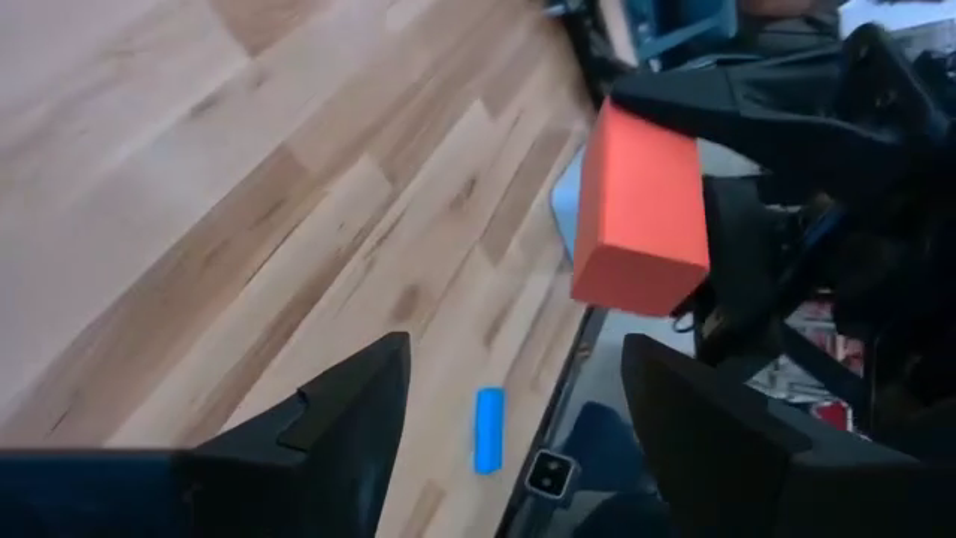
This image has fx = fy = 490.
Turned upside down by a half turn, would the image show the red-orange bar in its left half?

yes

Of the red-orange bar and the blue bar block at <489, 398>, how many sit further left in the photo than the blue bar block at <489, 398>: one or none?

none

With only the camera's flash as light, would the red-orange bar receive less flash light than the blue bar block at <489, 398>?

no

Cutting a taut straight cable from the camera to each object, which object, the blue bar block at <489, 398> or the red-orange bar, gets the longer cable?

the blue bar block

